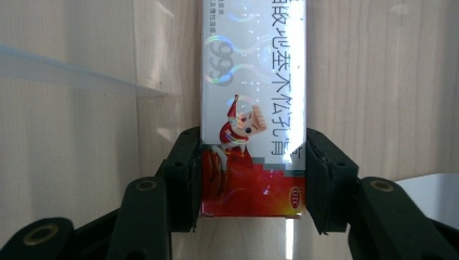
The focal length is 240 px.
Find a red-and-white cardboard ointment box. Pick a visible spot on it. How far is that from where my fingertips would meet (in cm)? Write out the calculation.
Where the fingertips would meet: pixel (247, 143), depth ≈ 11.2 cm
Red-and-white cardboard ointment box: pixel (253, 29), depth ≈ 8.8 cm
Ahead = object depth - fingertip depth = 8.8 - 11.2 = -2.4 cm
Right of the fingertips ≈ 0.0 cm
Down from the fingertips ≈ -4.4 cm
Distance = sqrt(ahead^2 + right^2 + down^2) = sqrt((-2.4)^2 + 0.0^2 + (-4.4)^2) = 5.0 cm
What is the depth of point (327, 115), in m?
0.125
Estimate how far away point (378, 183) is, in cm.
6.9
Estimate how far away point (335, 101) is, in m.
0.124
